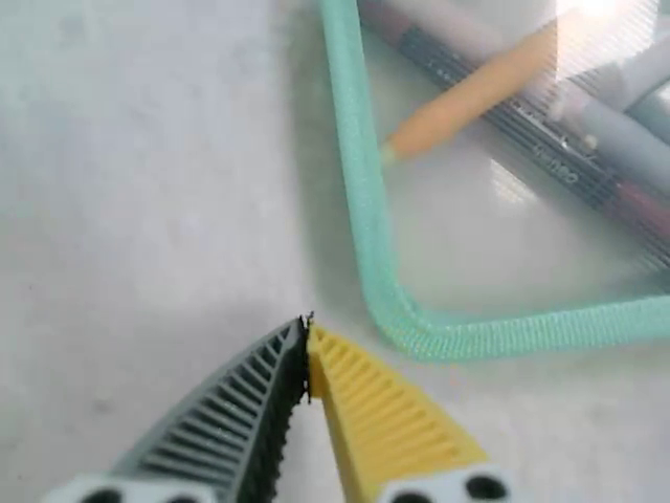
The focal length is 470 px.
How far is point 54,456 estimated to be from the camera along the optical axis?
0.154 meters

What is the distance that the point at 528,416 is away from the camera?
15.4 cm

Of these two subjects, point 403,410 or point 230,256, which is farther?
point 230,256

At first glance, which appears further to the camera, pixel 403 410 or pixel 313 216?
pixel 313 216

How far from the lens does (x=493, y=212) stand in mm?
162

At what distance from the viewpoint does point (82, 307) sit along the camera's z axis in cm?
16.2

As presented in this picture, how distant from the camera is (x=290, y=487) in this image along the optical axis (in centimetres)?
15.1

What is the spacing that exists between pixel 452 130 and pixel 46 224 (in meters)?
0.146

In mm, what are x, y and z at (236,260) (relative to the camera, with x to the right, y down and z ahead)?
(-35, 3, 164)

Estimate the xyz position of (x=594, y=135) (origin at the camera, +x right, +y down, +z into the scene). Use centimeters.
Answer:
(9.0, -4.0, 16.5)

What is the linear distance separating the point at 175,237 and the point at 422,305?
0.291 ft

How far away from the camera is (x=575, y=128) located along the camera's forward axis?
16.6cm

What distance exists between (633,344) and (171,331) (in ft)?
0.506

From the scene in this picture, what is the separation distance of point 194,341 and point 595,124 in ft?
0.517

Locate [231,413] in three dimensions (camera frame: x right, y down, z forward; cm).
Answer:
(-2.1, 3.3, 9.7)

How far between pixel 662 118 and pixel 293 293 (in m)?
0.143

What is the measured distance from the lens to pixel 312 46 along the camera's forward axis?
177mm

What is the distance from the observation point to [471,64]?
0.559ft

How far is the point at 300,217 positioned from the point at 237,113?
0.149ft

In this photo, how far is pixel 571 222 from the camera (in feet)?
0.532
